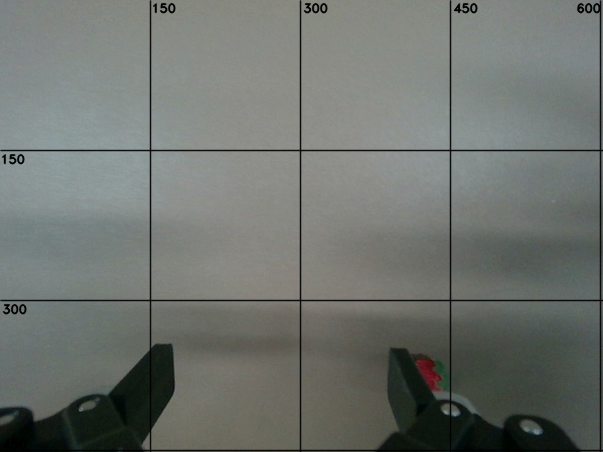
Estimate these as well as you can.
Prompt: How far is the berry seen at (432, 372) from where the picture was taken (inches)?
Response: Around 10.1 inches

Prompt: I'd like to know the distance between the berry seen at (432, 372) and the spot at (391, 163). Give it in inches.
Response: Around 6.0 inches

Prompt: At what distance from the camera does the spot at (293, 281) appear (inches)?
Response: Around 10.6 inches

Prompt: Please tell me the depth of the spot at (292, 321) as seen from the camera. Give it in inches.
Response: Around 10.7 inches

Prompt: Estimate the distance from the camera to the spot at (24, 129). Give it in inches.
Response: Around 10.1 inches

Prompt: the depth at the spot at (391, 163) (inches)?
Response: Around 10.4 inches

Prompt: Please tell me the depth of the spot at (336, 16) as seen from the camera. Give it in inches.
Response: Around 10.0 inches

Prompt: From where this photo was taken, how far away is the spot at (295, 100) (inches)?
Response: Around 10.2 inches

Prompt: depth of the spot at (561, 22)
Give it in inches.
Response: Around 10.2 inches

